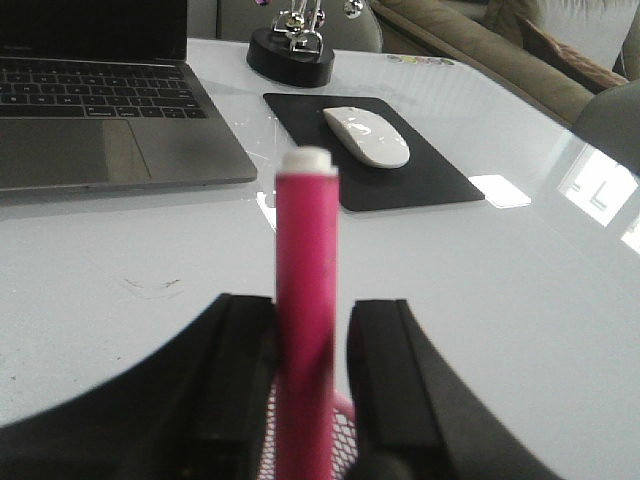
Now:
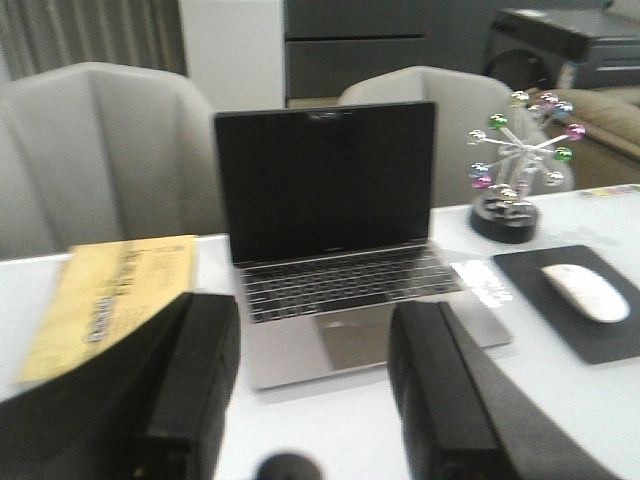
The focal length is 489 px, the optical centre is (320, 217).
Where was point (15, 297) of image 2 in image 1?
out of view
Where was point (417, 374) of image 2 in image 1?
on the gripper
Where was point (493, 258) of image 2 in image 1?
[267, 96]
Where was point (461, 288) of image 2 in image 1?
[208, 116]
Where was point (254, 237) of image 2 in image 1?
out of view
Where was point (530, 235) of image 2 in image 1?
[322, 81]
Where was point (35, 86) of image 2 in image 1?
out of view
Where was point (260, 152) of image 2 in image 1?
out of view
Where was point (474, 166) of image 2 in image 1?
out of view
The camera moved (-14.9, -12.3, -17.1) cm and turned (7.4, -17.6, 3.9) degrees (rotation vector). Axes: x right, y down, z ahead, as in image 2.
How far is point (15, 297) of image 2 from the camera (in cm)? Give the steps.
Match in image 1: out of view, so can't triangulate
Depth ≈ 61.6 cm
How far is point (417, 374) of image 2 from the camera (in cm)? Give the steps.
Match in image 1: it moves with the camera, so can't triangulate
Depth ≈ 8.8 cm
